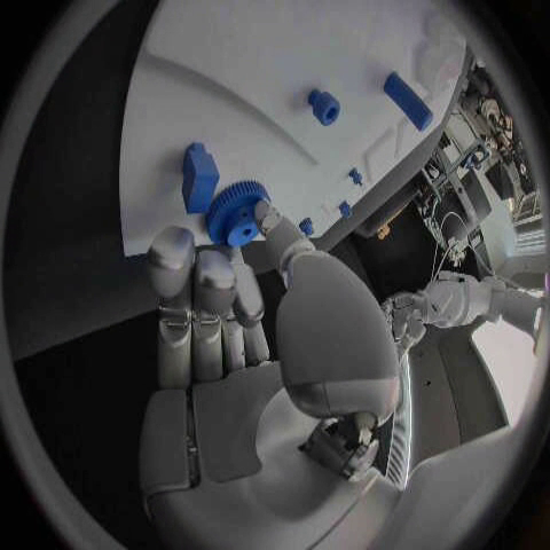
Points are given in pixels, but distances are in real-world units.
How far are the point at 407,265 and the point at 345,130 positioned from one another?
3.146 m

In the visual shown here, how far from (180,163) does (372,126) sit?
17.2 cm

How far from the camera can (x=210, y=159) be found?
0.212 feet

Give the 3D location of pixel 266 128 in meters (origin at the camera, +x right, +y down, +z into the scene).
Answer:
(-0.002, -0.072, 0.080)

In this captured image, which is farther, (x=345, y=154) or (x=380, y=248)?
(x=380, y=248)

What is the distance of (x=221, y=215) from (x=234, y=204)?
0.039ft

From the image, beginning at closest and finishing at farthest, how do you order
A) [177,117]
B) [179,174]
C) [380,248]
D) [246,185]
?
[177,117], [179,174], [246,185], [380,248]

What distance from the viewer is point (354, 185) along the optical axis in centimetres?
22.1

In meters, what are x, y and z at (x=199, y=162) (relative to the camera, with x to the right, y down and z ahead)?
(-0.033, -0.041, 0.060)

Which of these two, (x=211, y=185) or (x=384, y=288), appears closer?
(x=211, y=185)

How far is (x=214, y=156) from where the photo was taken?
0.259 ft

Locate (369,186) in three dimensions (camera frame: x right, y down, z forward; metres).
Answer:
(0.204, -0.145, 0.261)

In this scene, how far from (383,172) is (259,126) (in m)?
0.263

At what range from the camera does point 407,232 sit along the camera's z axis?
2.019 meters

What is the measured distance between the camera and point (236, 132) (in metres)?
0.073

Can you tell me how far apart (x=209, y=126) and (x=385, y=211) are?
145.6 cm

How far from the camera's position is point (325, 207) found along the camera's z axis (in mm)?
223

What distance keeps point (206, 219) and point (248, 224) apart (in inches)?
1.33

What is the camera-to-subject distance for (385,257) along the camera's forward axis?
2.402 m

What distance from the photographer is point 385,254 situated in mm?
2396

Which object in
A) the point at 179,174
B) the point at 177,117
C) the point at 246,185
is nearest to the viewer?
the point at 177,117

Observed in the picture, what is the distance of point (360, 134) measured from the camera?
11.3cm

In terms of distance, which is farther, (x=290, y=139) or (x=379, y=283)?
(x=379, y=283)
